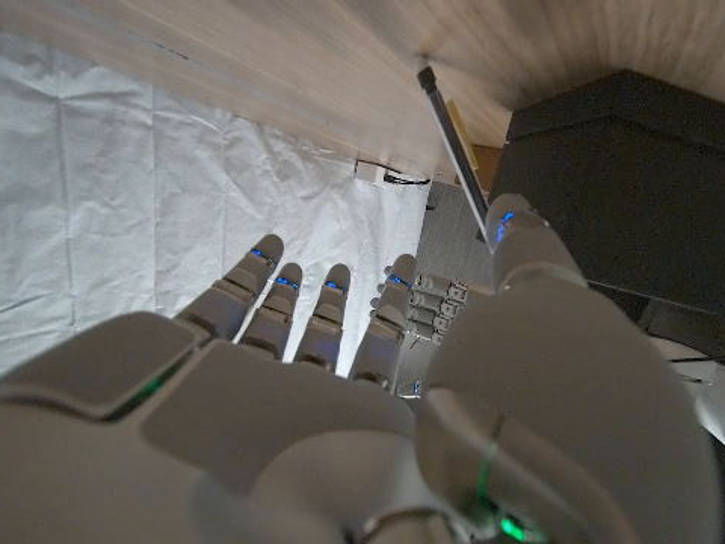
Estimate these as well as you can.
the depth at the spot at [301, 188]? [millimeters]
Close to 769 mm.

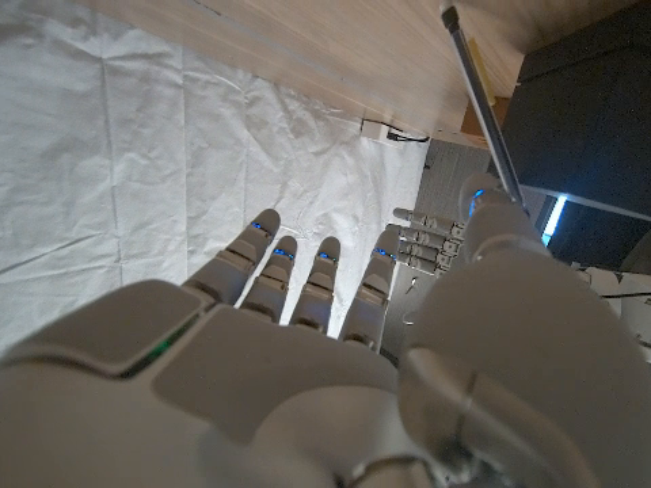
the depth at the black box seen at [650, 114]? [millimeters]
Close to 121 mm.

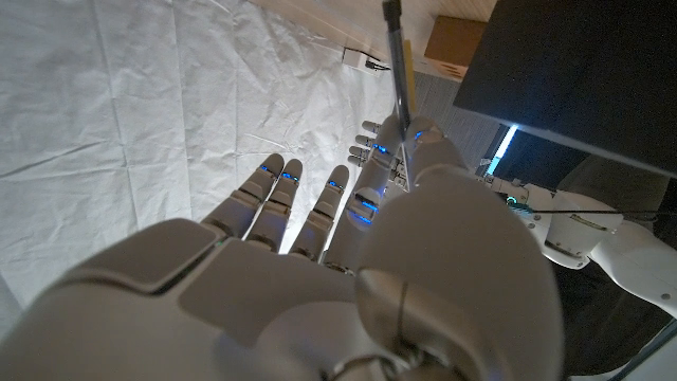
the depth at the black box seen at [571, 74]? [millimeters]
Close to 81 mm.

